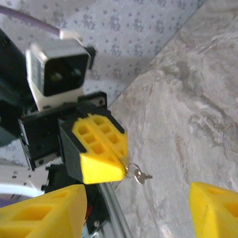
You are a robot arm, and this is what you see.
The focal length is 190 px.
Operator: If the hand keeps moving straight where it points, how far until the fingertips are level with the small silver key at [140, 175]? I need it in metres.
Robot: 0.06 metres
